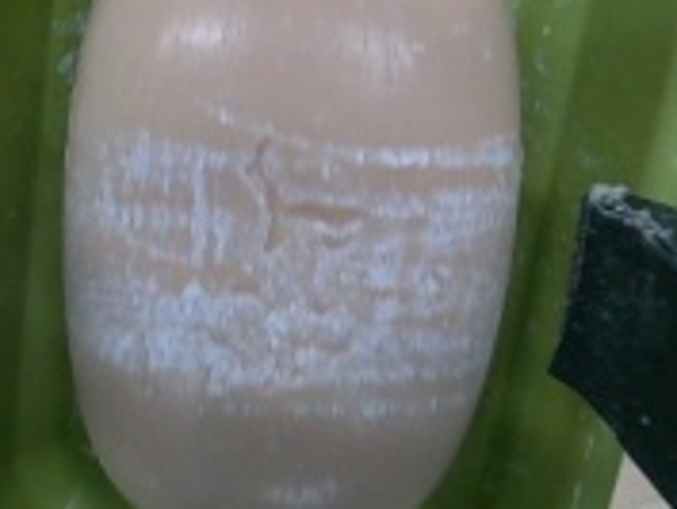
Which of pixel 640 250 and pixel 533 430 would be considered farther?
pixel 533 430

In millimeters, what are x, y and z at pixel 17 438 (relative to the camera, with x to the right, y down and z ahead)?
(-49, 28, 124)

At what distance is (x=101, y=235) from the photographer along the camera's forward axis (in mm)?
85

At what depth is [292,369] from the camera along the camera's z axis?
0.088 m

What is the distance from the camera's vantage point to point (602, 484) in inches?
4.55

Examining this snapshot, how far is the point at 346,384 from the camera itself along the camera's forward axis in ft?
0.292

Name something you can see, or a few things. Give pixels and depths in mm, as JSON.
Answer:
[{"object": "peach oval soap bar", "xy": [292, 208], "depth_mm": 84}]

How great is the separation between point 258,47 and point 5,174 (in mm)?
35

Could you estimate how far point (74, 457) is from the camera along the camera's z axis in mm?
128

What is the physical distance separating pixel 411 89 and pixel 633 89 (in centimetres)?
3.9

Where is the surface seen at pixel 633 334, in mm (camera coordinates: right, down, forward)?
(28, 8, 84)

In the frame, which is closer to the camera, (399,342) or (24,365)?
(399,342)

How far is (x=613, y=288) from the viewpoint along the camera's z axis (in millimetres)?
86

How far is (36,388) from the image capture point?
0.125m

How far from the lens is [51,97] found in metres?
0.114

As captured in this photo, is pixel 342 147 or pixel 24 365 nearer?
pixel 342 147

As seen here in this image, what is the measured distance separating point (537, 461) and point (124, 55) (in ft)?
0.267
